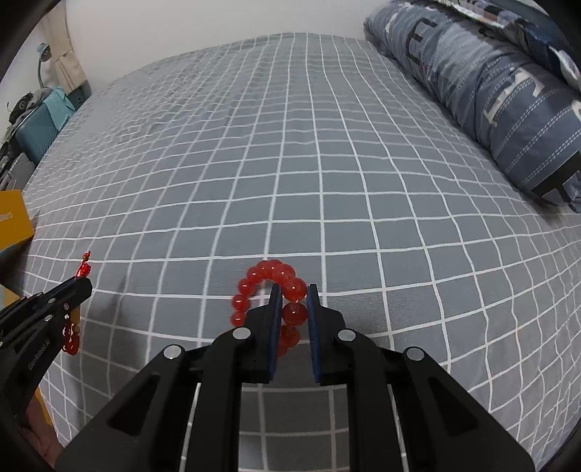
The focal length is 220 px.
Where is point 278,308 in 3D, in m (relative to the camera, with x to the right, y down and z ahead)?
(-0.008, 0.031, 0.093)

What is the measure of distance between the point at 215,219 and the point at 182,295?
0.275 ft

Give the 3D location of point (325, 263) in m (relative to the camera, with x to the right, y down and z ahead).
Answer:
(0.025, 0.022, 0.187)

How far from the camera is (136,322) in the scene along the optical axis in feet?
0.502

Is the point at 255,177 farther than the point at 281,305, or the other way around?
the point at 255,177

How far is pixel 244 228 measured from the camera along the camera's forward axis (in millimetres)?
210

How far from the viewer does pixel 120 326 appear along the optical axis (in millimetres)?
149

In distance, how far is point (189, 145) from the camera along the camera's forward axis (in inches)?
12.26

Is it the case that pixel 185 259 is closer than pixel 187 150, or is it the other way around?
pixel 185 259

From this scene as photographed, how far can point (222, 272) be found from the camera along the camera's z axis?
18.4 centimetres

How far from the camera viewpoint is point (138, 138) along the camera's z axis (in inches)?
13.78

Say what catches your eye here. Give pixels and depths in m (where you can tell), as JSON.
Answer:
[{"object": "cord bracelet", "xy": [71, 340]}, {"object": "bedspread", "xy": [291, 163], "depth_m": 0.268}, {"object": "red bead bracelet", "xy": [271, 272]}]

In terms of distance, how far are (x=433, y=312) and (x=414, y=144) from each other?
264mm

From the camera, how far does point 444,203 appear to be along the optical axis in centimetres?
22.1

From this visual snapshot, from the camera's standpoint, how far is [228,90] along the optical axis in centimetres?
44.2

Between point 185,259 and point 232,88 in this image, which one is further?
point 232,88

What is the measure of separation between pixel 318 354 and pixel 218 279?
0.134 m

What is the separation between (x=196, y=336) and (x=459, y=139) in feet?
1.702
